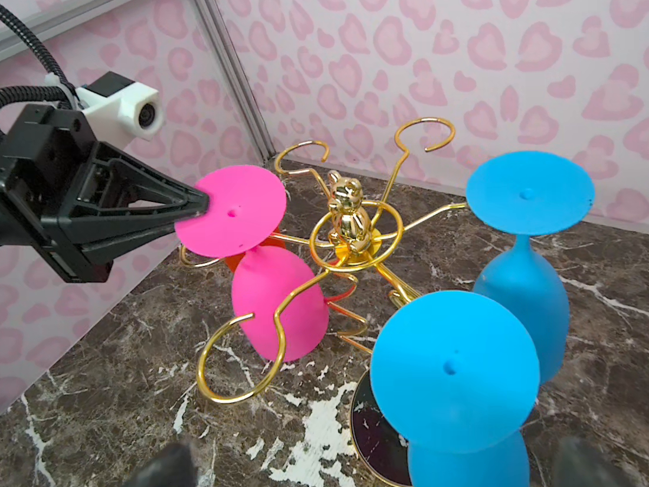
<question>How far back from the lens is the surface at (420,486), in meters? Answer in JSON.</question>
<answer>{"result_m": 0.259}</answer>
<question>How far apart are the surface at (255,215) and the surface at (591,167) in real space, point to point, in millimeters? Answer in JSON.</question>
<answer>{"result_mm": 545}</answer>
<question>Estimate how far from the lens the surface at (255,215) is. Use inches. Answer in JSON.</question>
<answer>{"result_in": 10.9}</answer>
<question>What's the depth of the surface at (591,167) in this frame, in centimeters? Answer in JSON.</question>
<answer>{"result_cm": 56.2}</answer>
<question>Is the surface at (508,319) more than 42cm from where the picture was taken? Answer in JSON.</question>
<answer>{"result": false}</answer>
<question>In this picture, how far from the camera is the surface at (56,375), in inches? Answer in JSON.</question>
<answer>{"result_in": 27.4}</answer>
